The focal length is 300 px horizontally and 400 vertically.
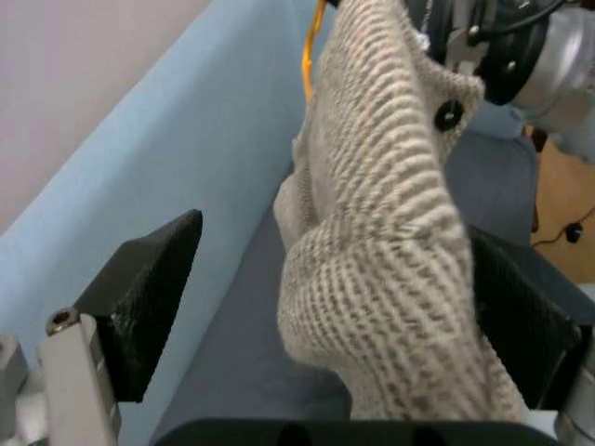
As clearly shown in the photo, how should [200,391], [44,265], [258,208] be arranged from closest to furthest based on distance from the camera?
[44,265], [200,391], [258,208]

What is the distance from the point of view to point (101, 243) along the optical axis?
537 mm

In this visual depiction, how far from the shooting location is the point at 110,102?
643mm

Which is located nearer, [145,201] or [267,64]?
[145,201]

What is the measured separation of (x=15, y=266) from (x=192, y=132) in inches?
13.81

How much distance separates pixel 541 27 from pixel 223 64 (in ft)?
1.977

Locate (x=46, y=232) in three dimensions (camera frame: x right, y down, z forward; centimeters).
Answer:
(-40.2, 0.9, 48.4)

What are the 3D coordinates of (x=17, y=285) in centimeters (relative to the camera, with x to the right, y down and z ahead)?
(-42.0, 6.9, 45.3)

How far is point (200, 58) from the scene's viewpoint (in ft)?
2.199

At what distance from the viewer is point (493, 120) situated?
69.6 cm

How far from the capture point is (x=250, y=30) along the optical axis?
2.472ft

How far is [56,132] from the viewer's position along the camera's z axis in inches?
22.54

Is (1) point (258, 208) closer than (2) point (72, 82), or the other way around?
(2) point (72, 82)

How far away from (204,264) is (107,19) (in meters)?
0.445

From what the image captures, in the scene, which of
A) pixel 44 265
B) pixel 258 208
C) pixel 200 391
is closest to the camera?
pixel 44 265

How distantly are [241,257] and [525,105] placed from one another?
708 millimetres

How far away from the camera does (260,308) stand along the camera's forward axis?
707mm

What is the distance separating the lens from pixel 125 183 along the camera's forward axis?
56.3 centimetres

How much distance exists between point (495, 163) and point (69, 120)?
0.913 metres

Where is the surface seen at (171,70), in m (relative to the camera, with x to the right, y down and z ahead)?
(-0.264, -0.251, 0.646)

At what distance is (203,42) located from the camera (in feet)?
2.249

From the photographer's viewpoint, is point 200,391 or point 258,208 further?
point 258,208

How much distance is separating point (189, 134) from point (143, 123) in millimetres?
93
